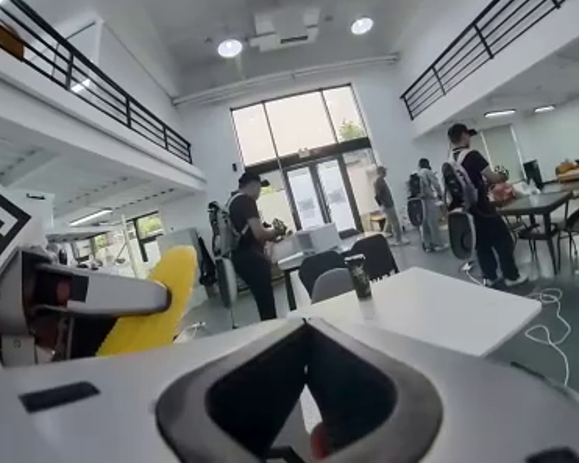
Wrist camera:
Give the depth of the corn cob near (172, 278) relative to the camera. 0.20 m.
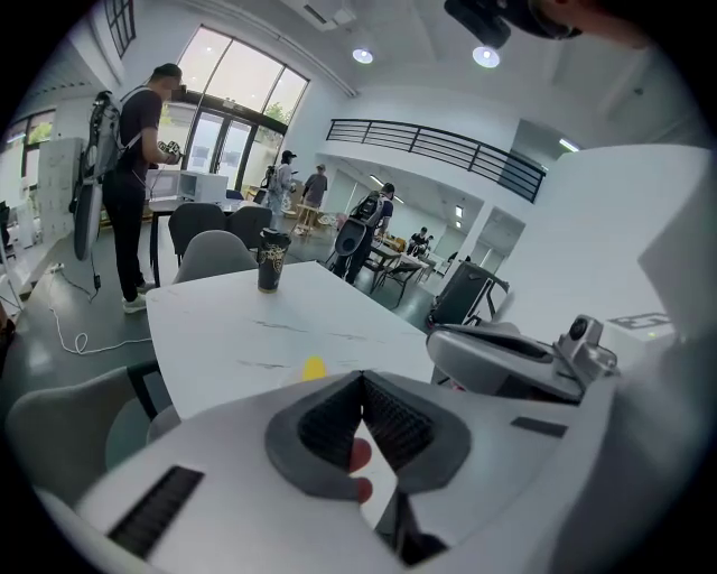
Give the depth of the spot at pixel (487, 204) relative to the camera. 2.76 m.
